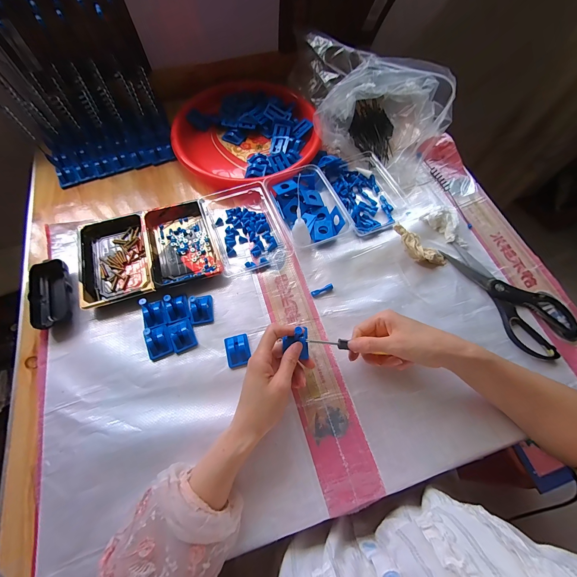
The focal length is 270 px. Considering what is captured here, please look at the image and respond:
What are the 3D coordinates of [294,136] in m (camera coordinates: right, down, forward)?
(0.013, -0.322, 0.583)

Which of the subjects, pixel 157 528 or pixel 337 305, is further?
pixel 337 305

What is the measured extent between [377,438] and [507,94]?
5.067ft

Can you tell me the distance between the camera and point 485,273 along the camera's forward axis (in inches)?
18.36

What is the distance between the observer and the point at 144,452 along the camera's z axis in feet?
1.139

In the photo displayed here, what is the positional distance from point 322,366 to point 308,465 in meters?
0.125

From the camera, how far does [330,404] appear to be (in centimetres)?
37.6

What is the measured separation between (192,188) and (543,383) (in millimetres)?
637

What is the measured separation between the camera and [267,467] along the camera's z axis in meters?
0.346

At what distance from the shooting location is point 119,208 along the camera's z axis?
1.717ft

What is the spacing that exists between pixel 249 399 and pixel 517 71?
1581mm

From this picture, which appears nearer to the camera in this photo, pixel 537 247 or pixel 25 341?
pixel 25 341

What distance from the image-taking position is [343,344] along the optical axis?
365 millimetres

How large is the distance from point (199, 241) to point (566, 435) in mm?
576

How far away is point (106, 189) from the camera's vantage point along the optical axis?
21.50 inches

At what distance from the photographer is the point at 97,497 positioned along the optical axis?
0.328 meters

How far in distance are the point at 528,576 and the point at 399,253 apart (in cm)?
39.0

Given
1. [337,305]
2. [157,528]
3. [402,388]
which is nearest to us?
[157,528]

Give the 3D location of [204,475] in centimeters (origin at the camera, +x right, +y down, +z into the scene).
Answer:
(-9.1, 20.1, 29.6)

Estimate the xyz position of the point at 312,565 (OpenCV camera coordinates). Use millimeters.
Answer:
(27, 308, 305)

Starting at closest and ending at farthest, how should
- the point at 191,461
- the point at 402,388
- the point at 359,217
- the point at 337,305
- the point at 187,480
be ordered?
the point at 187,480, the point at 191,461, the point at 402,388, the point at 337,305, the point at 359,217

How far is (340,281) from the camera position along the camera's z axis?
45.9 cm
